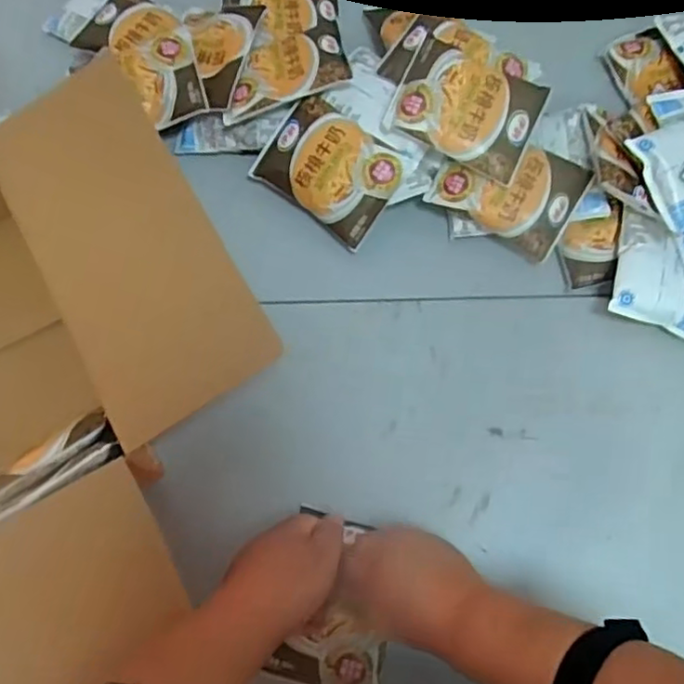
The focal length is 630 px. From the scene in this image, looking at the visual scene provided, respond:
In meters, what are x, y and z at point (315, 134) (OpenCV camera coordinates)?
(-0.025, -0.198, 0.605)

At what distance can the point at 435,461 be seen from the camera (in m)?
0.568

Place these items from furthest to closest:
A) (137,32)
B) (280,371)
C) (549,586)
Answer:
(137,32) → (280,371) → (549,586)

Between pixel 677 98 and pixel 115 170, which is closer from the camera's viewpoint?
pixel 115 170

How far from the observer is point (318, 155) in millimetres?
603

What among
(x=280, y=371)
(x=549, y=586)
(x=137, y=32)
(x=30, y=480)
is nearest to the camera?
(x=30, y=480)

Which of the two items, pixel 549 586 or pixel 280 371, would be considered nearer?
pixel 549 586

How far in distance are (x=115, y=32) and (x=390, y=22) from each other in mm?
289

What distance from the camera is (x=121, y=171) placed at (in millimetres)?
498

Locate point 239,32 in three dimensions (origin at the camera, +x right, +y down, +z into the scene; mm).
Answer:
(-102, -309, 634)

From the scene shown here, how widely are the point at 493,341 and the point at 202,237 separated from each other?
28.5 cm

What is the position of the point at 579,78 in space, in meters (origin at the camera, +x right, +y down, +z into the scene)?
(0.265, -0.294, 0.709)

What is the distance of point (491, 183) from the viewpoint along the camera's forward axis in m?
0.599

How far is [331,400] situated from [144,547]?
220mm

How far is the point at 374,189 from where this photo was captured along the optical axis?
0.596 metres

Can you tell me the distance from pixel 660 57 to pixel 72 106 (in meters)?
0.597

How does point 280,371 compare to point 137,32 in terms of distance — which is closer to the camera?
point 280,371

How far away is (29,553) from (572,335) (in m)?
0.486

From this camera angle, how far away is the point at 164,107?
622 millimetres

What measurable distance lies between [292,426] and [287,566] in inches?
6.64

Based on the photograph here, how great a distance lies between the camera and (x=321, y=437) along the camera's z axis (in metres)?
0.586

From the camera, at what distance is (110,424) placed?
0.461 meters

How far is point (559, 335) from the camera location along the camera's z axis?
1.959 ft
